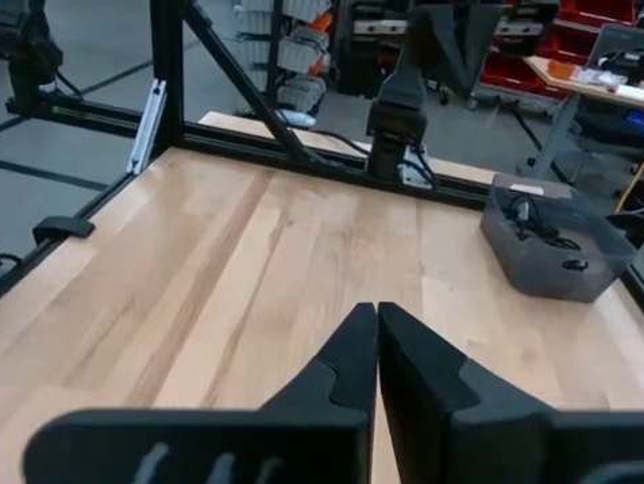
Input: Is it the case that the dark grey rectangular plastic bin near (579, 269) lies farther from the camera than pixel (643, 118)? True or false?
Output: False
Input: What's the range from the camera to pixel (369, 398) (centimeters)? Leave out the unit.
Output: 6.2
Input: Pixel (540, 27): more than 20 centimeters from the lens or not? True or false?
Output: True
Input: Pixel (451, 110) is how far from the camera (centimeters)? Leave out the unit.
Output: 375.6
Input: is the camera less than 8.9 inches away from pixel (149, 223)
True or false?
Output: False
